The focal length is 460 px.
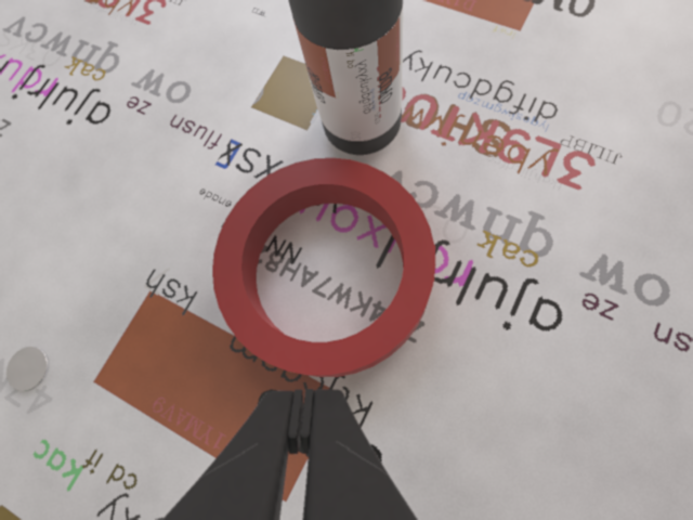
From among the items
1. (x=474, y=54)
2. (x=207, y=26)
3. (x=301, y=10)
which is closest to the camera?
(x=301, y=10)

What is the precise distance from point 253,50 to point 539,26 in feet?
0.552

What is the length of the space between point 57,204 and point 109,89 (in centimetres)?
7.8

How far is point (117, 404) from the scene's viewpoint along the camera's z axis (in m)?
0.227

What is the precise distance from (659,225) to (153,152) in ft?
0.895

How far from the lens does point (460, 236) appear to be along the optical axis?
233mm

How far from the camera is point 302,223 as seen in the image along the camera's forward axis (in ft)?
0.801

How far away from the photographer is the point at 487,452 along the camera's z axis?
20.4 centimetres

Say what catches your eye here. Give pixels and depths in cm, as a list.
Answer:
- bottle (354, 68): 18.5 cm
- coin (27, 368): 23.5 cm

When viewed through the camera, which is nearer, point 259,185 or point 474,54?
point 259,185

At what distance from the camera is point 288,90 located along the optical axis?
0.882 feet

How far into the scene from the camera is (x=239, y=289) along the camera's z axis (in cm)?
21.2

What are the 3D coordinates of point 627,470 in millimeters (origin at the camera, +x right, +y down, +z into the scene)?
(120, 90, 196)

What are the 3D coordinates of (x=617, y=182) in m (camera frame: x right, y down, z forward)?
(0.137, -0.039, 0.232)

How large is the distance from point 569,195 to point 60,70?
1.028 feet

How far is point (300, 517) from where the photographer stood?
204mm

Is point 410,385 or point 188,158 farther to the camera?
point 188,158

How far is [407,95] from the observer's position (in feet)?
0.851
